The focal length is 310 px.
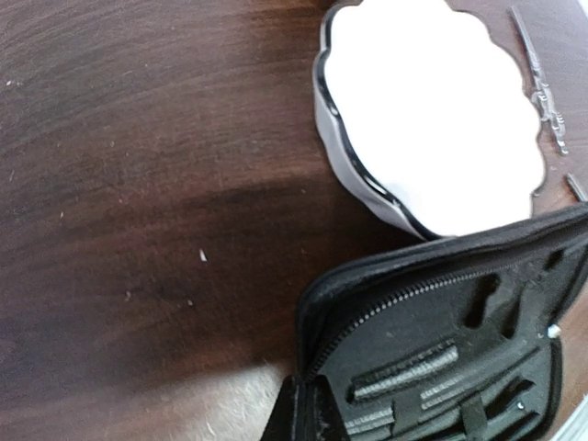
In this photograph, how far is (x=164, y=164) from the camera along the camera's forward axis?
12.9cm

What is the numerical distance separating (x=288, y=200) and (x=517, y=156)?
0.122m

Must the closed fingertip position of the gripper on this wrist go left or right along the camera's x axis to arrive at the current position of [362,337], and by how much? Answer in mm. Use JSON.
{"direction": "right", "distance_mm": 21}

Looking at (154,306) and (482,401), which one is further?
(482,401)

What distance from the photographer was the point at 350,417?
13.3 cm

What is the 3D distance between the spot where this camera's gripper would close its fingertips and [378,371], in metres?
0.043

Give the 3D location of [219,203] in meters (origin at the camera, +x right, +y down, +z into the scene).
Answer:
(-0.037, -0.012, 0.134)

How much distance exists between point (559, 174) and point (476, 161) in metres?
0.176

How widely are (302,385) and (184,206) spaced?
9.0 cm

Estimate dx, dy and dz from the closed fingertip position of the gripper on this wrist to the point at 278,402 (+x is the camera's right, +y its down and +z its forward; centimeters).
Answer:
(-0.7, -0.6, -1.9)

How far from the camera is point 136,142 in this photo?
12.5 centimetres

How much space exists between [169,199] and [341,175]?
79mm

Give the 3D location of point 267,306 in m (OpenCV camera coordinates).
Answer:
(-0.015, 0.035, 0.137)

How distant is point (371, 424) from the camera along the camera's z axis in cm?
13.7

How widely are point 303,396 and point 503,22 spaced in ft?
1.124

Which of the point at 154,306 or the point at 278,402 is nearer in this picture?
the point at 278,402

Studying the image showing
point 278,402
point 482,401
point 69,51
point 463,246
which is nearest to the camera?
point 278,402

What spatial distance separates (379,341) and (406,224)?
4.6 centimetres

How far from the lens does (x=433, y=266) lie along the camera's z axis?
92mm

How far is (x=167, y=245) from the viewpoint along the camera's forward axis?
12.7cm

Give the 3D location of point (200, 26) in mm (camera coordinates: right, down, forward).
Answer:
(-54, -110, 136)

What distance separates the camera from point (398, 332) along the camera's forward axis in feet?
0.370

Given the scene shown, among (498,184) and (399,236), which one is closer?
(498,184)

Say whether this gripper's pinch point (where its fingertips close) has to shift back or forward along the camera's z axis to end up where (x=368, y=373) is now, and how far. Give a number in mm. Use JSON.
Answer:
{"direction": "forward", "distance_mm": 26}

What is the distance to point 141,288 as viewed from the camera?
0.402 feet

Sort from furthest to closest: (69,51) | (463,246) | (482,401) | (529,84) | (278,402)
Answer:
1. (529,84)
2. (482,401)
3. (69,51)
4. (463,246)
5. (278,402)

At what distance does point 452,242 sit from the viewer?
0.313 feet
